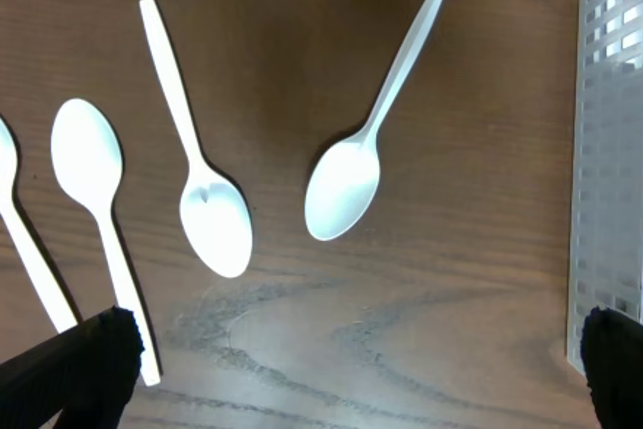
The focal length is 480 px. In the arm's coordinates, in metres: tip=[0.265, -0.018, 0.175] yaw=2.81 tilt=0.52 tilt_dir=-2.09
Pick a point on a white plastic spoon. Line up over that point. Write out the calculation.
White plastic spoon: at (215, 212)
Where the gripper would land: (321, 241)
Offset right in the image: about -0.062 m
Offset up in the image: about 0.017 m
Image right, in the arm's axes = (cos(yaw), sin(yaw)) = (cos(2.81), sin(2.81)) = (-0.946, 0.326)
Image up, in the arm's axes = (-sin(yaw), cos(yaw)) = (-0.326, -0.946)
Move = offset right * image right + offset up * image up = -0.062 * (-0.946, 0.326) + 0.017 * (-0.326, -0.946) = (0.053, -0.036) m
New position = tip + move = (0.265, -0.018) + (0.053, -0.036) = (0.318, -0.054) m
Distance to move = sqrt(0.053^2 + (-0.036)^2) = 0.064 m
Lined up already (within 0.02 m)? 0.064 >= 0.02, so no
